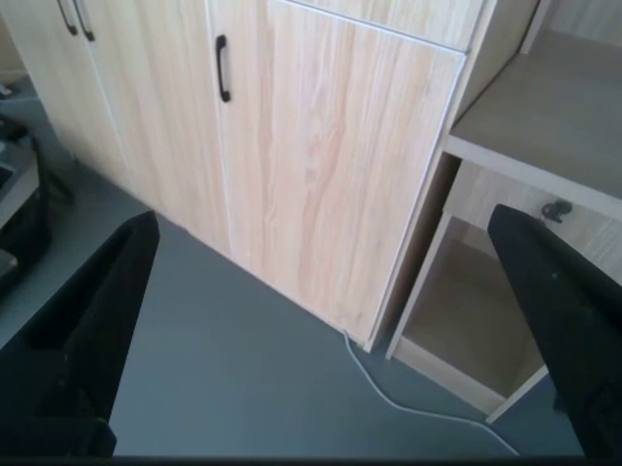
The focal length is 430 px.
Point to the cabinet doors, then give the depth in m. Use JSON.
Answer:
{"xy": [309, 154], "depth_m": 0.715}

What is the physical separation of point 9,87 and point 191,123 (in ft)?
4.251

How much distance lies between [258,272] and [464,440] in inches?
23.84

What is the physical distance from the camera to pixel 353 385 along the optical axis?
100.2cm

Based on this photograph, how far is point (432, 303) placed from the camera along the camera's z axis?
3.404ft

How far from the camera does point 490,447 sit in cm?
96.3

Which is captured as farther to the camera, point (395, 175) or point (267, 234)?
point (267, 234)

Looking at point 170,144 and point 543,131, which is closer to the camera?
point 543,131

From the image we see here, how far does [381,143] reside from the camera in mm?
628

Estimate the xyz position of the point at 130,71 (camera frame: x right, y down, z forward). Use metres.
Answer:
(-0.363, -0.322, 0.832)

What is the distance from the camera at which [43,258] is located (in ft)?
3.679

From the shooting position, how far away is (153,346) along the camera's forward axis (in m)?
1.009

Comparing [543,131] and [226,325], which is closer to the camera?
[543,131]

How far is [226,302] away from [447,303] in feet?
1.802

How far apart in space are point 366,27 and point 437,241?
1.191 feet

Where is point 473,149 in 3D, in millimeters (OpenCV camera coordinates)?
(216, -112, 593)

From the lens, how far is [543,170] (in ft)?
1.873

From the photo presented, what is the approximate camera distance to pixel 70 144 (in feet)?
4.099
